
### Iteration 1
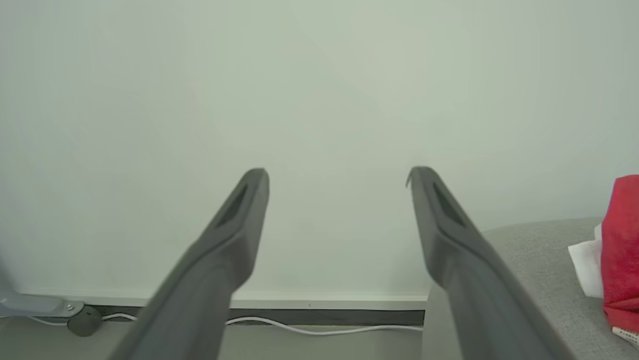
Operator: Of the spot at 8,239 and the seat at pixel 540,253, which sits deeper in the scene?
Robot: The spot at 8,239
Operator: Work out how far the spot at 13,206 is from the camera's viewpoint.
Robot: 627 mm

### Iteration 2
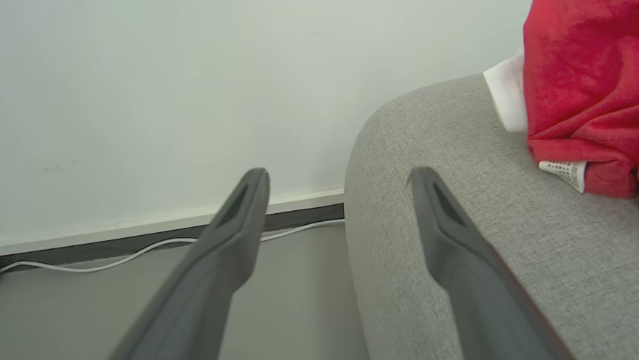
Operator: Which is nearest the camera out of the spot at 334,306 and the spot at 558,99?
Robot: The spot at 558,99
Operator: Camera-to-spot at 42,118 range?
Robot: 463 mm
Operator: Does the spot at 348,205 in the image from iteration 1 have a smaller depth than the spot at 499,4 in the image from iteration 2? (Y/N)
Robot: N
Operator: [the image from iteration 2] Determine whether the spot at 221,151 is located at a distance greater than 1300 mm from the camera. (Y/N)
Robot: N
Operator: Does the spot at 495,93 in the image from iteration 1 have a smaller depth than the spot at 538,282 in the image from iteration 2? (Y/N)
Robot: N
